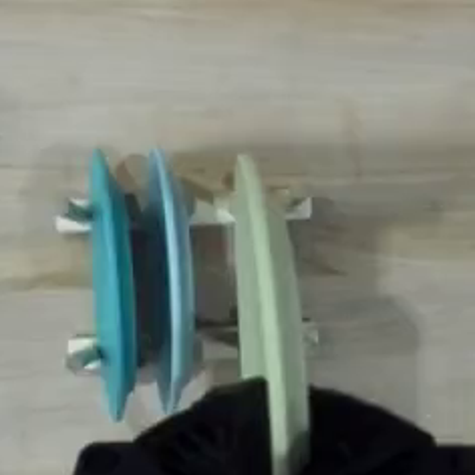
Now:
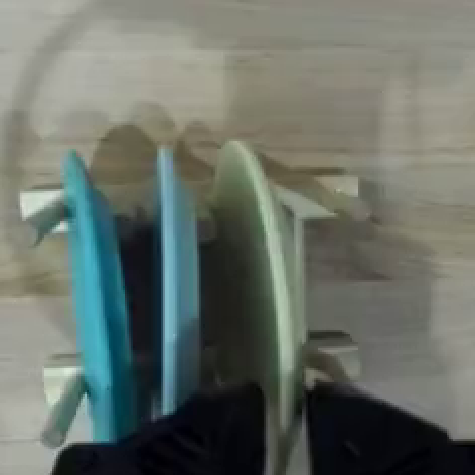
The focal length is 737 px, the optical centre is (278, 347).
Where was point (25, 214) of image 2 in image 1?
[58, 224]
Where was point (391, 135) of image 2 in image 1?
[337, 162]
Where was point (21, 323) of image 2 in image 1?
[52, 310]
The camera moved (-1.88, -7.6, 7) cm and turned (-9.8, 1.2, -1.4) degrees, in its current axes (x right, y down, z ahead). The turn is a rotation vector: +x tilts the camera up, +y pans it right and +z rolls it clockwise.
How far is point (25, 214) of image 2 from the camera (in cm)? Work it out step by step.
Match in image 1: (58, 224)
Lens distortion: small
With the camera's turn undone = (58, 224) rotated by (9.8, -1.2, 1.4) degrees = (35, 82)
Parallax in y = 82 - 214 = -132 px
Pixels from centre = 82 - 347 = -265 px
Depth = (focal length × move down - pixels from centre × move ahead) / parallax = (737 × (-7.6) - (-265) × 7) / (-132) = (-5601.2 - (-1855)) / (-132) = -3746.2 / (-132) = 28.4 cm
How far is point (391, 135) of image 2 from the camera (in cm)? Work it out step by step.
Match in image 1: (337, 162)
Lens distortion: small
With the camera's turn undone = (337, 162) rotated by (9.8, -1.2, 1.4) degrees = (331, 22)
Parallax in y = 22 - 135 = -113 px
Pixels from centre = 22 - 347 = -325 px
Depth = (focal length × move down - pixels from centre × move ahead) / parallax = (737 × (-7.6) - (-325) × 7) / (-113) = (-5601.2 - (-2275)) / (-113) = -3326.2 / (-113) = 29.4 cm
